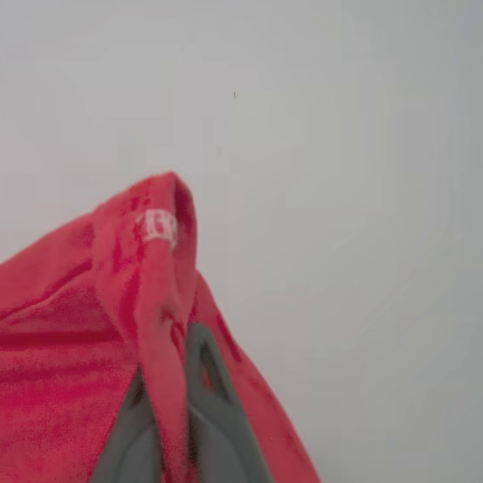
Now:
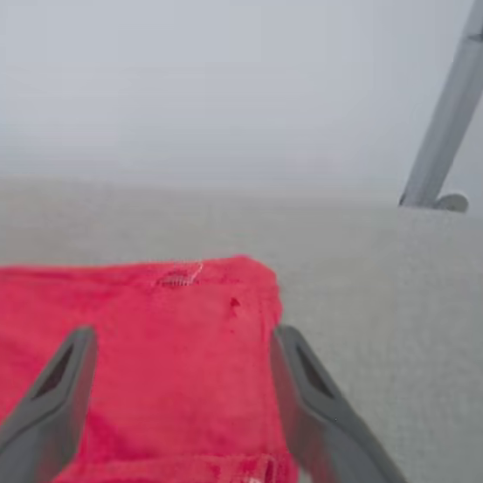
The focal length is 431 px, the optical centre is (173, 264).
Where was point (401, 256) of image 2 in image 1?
out of view
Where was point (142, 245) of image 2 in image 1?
out of view
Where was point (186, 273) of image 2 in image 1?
out of view
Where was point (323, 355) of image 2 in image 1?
out of view
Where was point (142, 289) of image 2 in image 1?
out of view
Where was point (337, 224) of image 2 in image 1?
out of view
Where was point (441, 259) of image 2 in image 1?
out of view
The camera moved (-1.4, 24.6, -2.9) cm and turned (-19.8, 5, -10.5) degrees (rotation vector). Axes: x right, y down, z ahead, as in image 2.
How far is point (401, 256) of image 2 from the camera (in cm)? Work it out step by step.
In image 1: out of view, so can't triangulate
Depth ≈ 31.8 cm
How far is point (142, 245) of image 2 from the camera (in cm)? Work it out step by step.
In image 1: out of view, so can't triangulate
Depth ≈ 32.5 cm
